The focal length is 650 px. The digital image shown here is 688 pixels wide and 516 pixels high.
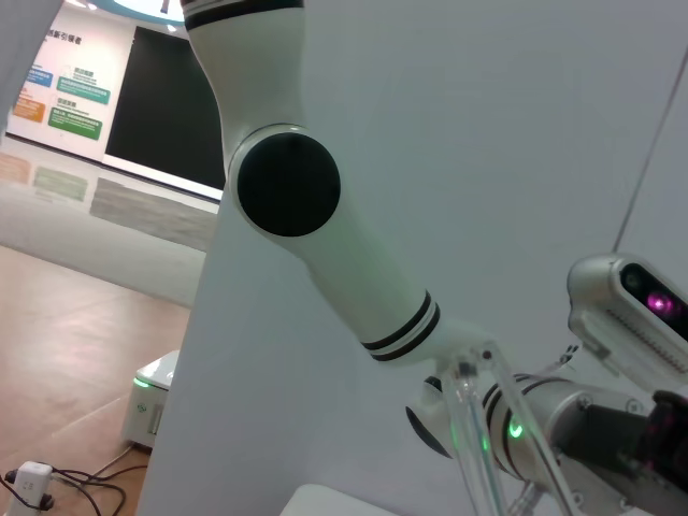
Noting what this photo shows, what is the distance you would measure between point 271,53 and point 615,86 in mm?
387

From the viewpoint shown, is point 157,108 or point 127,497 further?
point 157,108

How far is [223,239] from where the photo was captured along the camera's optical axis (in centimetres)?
68.3

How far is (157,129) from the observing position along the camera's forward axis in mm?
3817

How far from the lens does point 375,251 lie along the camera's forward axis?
0.399m

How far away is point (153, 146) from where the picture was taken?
3.829 m

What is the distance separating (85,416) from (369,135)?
5.329 ft

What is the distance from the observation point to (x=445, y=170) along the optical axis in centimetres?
64.8

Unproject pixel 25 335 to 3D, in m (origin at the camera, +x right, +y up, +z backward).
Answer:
(-1.162, -0.268, -2.342)

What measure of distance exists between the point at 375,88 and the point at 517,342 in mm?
290

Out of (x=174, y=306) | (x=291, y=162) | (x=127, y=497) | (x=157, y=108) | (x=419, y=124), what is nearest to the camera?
(x=291, y=162)

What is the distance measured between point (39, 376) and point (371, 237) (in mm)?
2001

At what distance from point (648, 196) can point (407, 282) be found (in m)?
0.327

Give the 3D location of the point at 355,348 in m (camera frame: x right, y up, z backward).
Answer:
(0.004, -0.091, -0.670)

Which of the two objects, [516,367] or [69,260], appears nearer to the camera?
[516,367]

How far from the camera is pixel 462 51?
0.637m

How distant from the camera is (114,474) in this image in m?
1.707

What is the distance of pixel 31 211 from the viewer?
3.659m

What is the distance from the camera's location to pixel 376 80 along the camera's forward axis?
2.136ft

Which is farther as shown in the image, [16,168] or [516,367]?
[16,168]

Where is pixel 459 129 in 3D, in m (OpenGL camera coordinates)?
(0.107, 0.129, -0.643)

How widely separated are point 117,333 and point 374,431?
2.178 meters

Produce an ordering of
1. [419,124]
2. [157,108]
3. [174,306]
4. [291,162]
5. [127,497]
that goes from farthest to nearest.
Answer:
[157,108] → [174,306] → [127,497] → [419,124] → [291,162]
